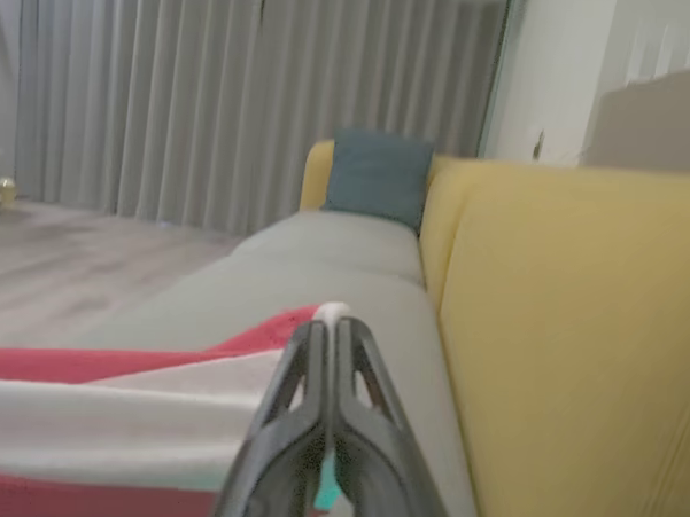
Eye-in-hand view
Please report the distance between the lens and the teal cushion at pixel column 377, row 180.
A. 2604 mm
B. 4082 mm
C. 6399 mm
A. 2604 mm
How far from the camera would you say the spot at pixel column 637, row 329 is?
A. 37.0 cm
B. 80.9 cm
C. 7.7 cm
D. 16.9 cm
A. 37.0 cm
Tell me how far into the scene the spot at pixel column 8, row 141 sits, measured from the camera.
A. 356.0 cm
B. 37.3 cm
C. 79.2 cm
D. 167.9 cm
A. 356.0 cm
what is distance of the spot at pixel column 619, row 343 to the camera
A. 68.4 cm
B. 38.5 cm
B. 38.5 cm
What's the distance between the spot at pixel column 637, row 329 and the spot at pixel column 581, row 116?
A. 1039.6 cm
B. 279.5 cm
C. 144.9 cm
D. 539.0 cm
C. 144.9 cm
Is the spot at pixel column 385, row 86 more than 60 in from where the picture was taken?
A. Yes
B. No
A. Yes
